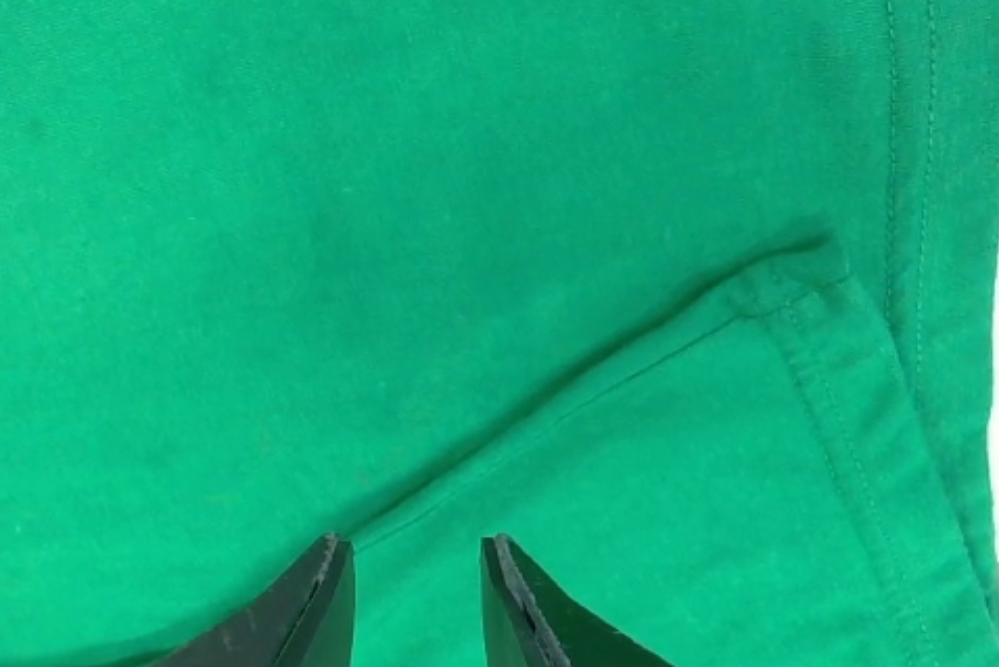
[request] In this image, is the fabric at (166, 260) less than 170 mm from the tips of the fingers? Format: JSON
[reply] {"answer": true}
